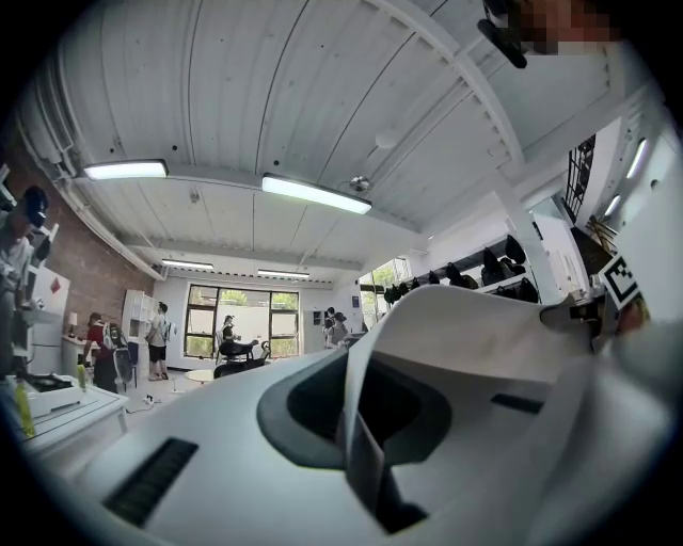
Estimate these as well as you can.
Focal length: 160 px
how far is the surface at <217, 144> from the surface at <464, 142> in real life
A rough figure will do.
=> 8 ft.
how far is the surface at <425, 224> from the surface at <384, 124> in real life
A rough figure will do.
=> 6 ft.
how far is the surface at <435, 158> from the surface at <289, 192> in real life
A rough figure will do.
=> 5 ft.
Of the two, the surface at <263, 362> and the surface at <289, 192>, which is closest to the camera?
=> The surface at <263, 362>.
